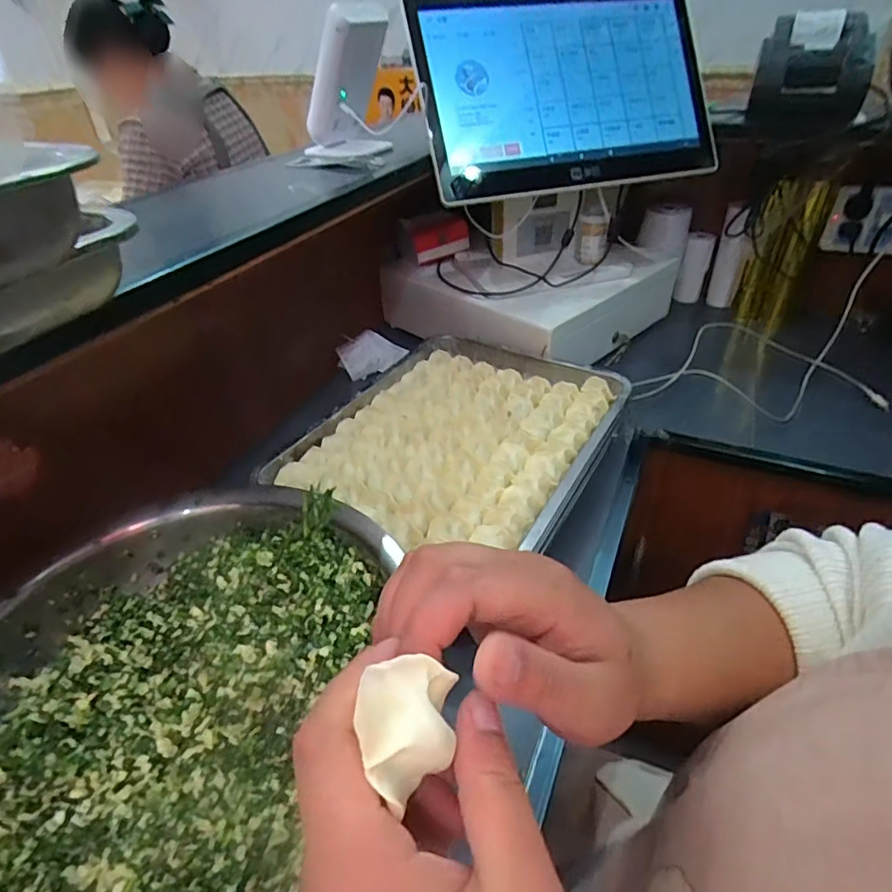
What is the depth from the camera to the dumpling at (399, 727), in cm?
16.2
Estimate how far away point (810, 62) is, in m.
0.67
